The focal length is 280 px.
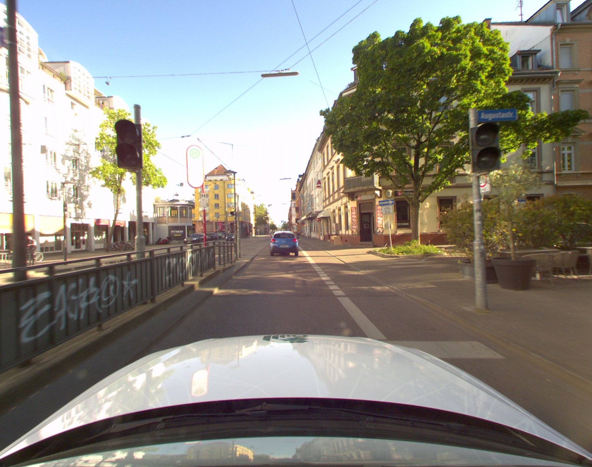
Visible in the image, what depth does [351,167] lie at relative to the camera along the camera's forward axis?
52.3 ft

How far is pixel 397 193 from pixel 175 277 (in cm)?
1730

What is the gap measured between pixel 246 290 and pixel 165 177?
3233cm

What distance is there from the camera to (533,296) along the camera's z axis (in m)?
5.73

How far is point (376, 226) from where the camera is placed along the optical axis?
2033cm

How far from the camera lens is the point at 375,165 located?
15461mm

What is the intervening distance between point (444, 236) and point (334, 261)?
6.27 meters

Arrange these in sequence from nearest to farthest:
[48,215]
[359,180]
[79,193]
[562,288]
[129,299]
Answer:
[129,299], [562,288], [359,180], [48,215], [79,193]

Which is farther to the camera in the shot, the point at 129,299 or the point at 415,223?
the point at 415,223

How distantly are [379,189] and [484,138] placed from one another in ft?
50.7

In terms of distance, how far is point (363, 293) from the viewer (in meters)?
6.84

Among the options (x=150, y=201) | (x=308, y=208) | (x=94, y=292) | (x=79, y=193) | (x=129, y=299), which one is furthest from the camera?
(x=308, y=208)

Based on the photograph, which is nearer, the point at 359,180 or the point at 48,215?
the point at 359,180

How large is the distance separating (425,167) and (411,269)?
7.12 metres

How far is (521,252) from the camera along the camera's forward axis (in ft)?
23.8

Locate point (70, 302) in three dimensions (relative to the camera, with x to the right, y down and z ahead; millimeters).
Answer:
(-2547, 768, 2990)

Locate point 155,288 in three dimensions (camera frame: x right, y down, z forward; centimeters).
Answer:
(-259, 100, 492)

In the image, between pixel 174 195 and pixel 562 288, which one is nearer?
pixel 562 288

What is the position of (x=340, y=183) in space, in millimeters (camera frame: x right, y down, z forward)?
(3969, -4531, 25183)

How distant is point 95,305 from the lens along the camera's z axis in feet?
11.2

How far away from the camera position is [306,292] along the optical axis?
22.7ft

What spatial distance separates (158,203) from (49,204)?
19472mm

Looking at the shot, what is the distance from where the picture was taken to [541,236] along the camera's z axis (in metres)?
8.82
